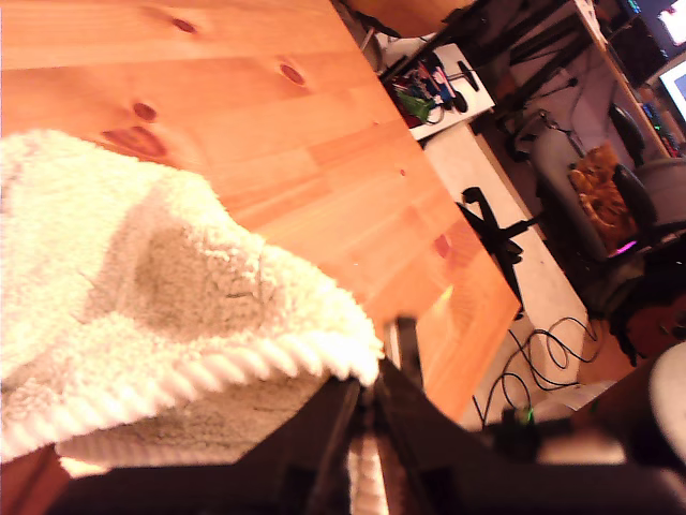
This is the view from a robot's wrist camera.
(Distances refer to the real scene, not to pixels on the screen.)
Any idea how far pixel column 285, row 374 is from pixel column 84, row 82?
About 11.0 in
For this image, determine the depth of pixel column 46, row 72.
About 11.3 in
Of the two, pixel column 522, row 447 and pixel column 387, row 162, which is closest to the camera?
Pixel column 522, row 447
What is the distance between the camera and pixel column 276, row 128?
About 16.5 in
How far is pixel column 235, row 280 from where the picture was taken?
About 5.2 in
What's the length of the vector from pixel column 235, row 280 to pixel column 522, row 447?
About 6.5 in
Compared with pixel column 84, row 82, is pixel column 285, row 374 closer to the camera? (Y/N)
Y
